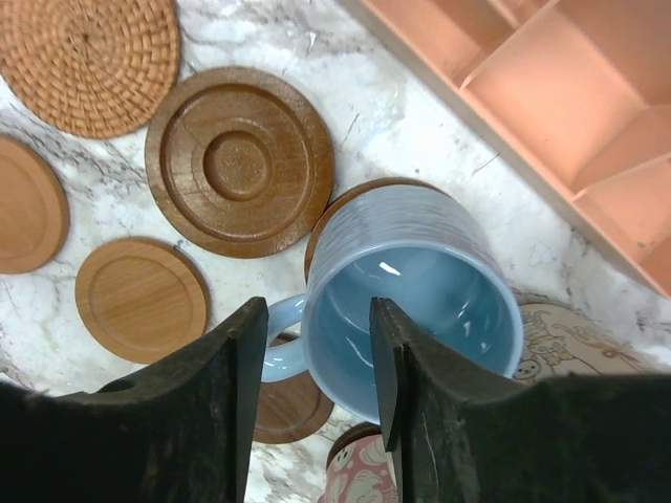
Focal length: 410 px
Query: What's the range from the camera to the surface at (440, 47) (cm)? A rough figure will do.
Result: 21 cm.
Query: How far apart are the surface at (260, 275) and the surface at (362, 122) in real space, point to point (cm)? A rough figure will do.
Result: 11 cm.
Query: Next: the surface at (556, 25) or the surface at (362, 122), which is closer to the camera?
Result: The surface at (556, 25).
